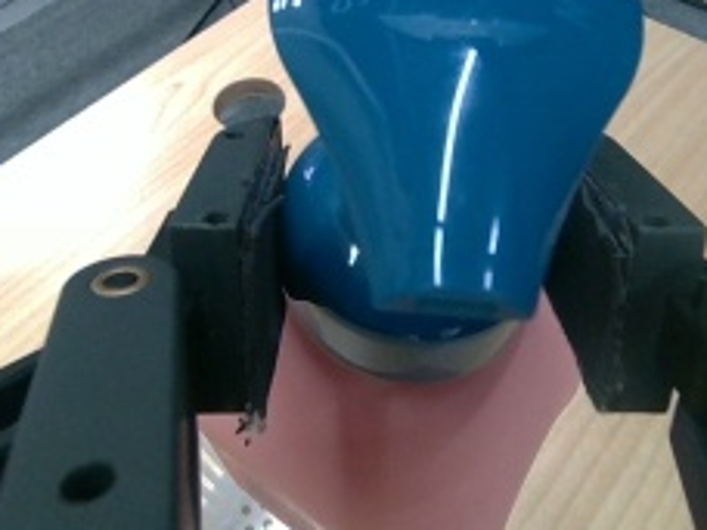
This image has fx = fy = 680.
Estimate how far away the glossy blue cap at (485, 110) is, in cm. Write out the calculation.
True size ≈ 3.5 cm
Opposite edges: (308, 110), (612, 110)
Size in the image = 612 - 308 = 304 px
Depth = focal length · true size / size in the image = 680 · 3.5 / 304 = 7.8 cm
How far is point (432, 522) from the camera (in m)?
0.106
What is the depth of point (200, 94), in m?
0.467
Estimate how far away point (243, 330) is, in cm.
8.2
